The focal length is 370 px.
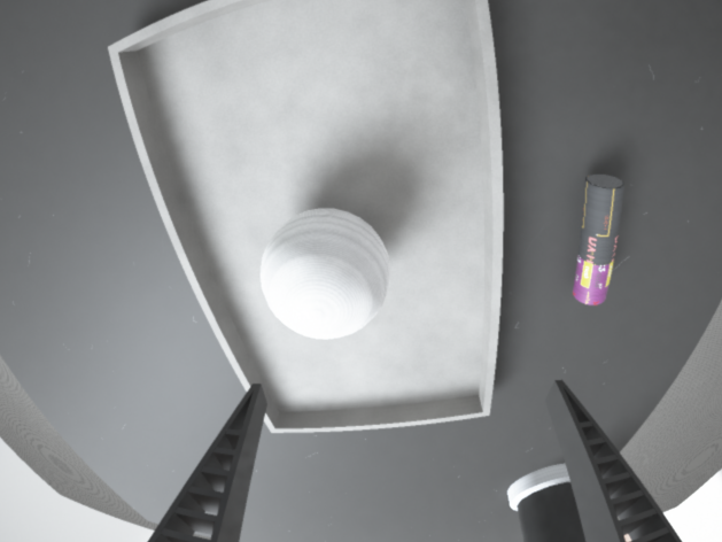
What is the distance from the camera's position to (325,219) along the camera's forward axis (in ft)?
0.47

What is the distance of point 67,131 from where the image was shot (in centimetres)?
15.5

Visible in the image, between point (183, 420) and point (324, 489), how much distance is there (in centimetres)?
16.6

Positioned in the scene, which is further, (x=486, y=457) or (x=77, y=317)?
(x=486, y=457)

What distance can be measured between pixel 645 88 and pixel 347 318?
0.613ft

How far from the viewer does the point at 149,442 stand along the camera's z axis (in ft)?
1.06

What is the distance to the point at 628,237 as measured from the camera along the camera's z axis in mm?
179

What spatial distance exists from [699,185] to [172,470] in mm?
556

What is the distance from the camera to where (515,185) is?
16.8cm

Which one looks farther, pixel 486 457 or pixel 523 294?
pixel 486 457

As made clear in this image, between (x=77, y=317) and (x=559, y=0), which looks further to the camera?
(x=77, y=317)

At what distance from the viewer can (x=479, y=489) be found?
1.129 feet

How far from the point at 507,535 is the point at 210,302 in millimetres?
579

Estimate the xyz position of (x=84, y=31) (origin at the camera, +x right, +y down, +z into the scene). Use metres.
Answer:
(-0.144, -0.124, 0.126)

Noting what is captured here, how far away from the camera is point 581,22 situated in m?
0.12

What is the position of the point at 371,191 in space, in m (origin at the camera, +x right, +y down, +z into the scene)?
(0.005, -0.037, 0.171)

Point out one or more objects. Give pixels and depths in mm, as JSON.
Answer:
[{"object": "ball", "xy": [325, 273], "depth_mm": 134}, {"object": "battery", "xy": [598, 237], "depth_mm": 159}, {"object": "tray", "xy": [344, 138], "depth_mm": 157}]

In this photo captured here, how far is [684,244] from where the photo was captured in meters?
0.18
